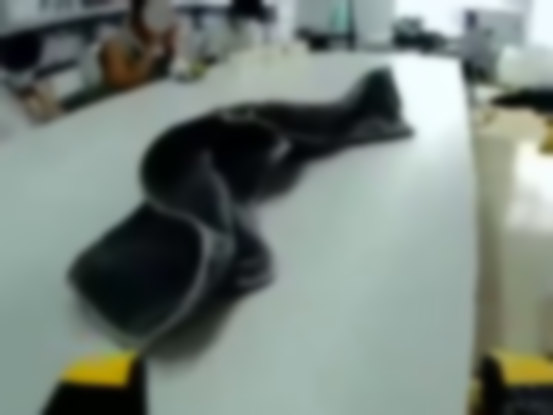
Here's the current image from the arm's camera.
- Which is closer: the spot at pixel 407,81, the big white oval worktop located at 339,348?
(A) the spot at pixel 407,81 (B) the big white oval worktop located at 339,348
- B
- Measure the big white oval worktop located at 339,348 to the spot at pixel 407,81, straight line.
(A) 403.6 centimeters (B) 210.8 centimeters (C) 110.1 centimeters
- C
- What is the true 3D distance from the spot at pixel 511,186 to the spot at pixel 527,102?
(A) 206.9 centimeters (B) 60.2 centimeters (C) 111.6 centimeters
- A
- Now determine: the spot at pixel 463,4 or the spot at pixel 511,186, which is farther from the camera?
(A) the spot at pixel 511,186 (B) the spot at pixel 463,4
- B
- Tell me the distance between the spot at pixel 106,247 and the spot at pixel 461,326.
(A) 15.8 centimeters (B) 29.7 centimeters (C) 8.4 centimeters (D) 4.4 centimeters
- B
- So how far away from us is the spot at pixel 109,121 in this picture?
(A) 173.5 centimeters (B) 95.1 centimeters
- B
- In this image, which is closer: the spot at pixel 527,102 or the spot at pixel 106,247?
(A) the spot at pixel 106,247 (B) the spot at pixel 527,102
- A
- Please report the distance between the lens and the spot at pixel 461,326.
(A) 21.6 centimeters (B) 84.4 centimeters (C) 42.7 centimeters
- A
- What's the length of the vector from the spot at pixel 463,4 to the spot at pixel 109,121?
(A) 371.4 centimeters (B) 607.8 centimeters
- B
